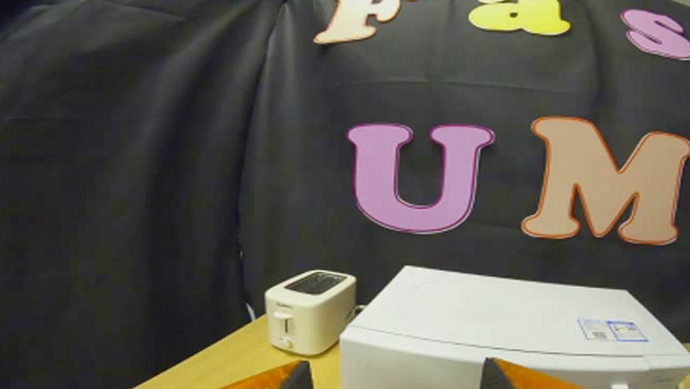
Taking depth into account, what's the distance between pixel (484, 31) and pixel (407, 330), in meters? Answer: 0.697 m
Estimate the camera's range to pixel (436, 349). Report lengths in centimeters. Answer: 27.4 cm
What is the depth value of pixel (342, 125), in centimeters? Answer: 78.5 cm
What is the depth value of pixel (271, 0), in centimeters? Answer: 89.1 cm
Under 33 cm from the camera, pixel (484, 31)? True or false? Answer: false
